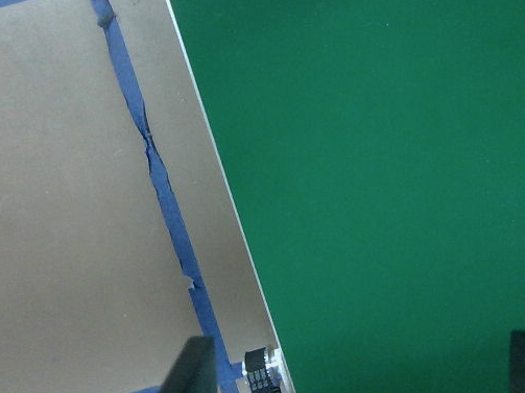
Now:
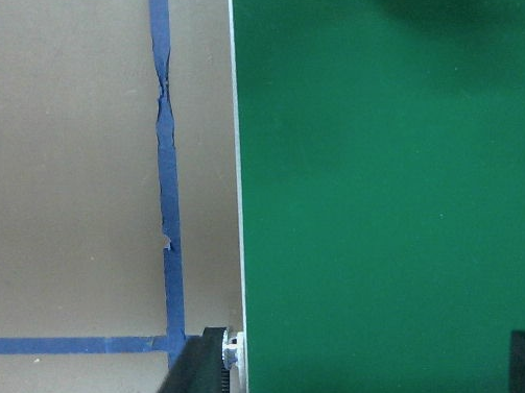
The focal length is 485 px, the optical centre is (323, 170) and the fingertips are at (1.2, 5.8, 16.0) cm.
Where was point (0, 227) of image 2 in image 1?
[33, 309]
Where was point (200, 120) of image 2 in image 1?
[190, 160]
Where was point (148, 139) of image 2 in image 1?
[146, 191]
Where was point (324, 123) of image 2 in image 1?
[296, 131]
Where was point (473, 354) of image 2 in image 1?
[493, 313]
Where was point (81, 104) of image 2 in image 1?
[77, 175]
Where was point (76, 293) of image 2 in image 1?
[119, 352]
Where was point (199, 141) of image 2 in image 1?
[194, 180]
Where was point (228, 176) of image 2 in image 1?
[228, 205]
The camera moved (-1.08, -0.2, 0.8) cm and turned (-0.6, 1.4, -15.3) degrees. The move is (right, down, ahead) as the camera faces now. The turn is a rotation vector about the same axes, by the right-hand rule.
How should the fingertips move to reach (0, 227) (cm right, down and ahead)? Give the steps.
Same point in image 1: (33, 309)
Lens distortion: small
With the camera's turn undone = (33, 309) rotated by (0.6, -1.4, 15.3) degrees = (-9, 222)
Parallax in x = -9 − 0 = -9 px, too small to triangulate
Depth by eye ≈ 26.8 cm
Right of the camera = (x − centre x) × depth / focal length = (0 − 323) × 26.8 / 485 = -17.8 cm
Down from the camera = (y − centre y) × depth / focal length = (227 − 170) × 26.8 / 485 = 3.1 cm
Offset = (right, down, depth) − fingertips = (-17.8, 3.1, 26.8) − (1.2, 5.8, 16.0) = (-19.0, -2.7, 10.8) cm
Between the fingers? no
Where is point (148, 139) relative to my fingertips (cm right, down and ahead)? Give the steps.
Same point in image 1: (146, 191)
Lens distortion: small
With the camera's turn undone = (146, 191) rotated by (0.6, -1.4, 15.3) degrees = (134, 137)
Parallax in x = 134 − 148 = -14 px
Pixels from centre = 134 − 323 = -189 px
Depth = (focal length × move right − pixels from centre × move ahead) / parallax = (485 × (-1.08) − (-189) × 0.8) / (-14) = (-523.8 − (-151.2)) / (-14) = -372.6 / (-14) = 26.6 cm
Right of the camera = (x − centre x) × depth / focal length = (148 − 323) × 26.6 / 485 = -9.6 cm
Down from the camera = (y − centre y) × depth / focal length = (139 − 170) × 26.6 / 485 = -1.7 cm
Offset = (right, down, depth) − fingertips = (-9.6, -1.7, 26.6) − (1.2, 5.8, 16.0) = (-10.8, -7.5, 10.6) cm
Between the fingers? no
